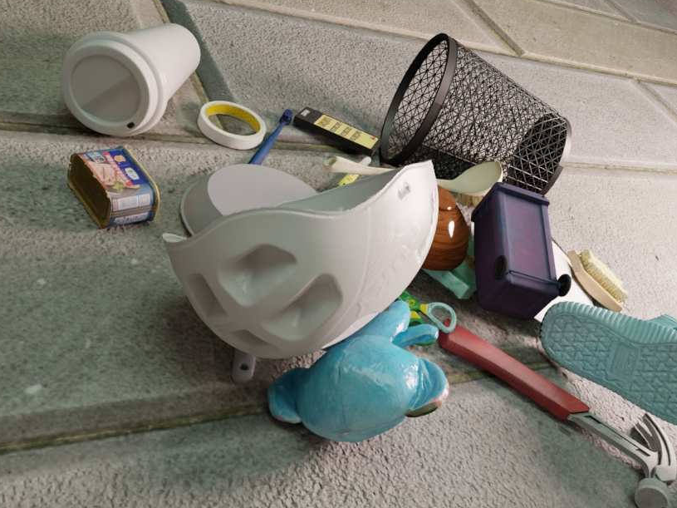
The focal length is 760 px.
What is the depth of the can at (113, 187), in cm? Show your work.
Edges: (69, 187), (157, 187)
True size parallel to the image plane ≈ 9.9 cm
Size in pixels = 157 − 69 = 88 px
Distance from the camera = focal length × true size / size in pixels = 760 × 9.9 / 88 = 85.5 cm
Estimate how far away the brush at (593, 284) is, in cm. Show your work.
Edges: (566, 251), (623, 306)
True size parallel to the image plane ≈ 11.6 cm
Size in pixels = √((623 − 566)² + (306 − 251)²) = 79 px
Distance from the camera = focal length × true size / size in pixels = 760 × 11.6 / 79 = 111.6 cm
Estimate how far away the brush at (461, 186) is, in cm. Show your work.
Edges: (325, 167), (504, 173)
True size parallel to the image plane ≈ 25.5 cm
Size in pixels = √((504 − 325)² + (173 − 167)²) = 179 px
Distance from the camera = focal length × true size / size in pixels = 760 × 25.5 / 179 = 108.3 cm
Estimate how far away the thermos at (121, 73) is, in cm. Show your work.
Edges: (62, 66), (198, 66)
True size parallel to the image plane ≈ 18.2 cm
Size in pixels = 198 − 62 = 136 px
Distance from the camera = focal length × true size / size in pixels = 760 × 18.2 / 136 = 101.7 cm
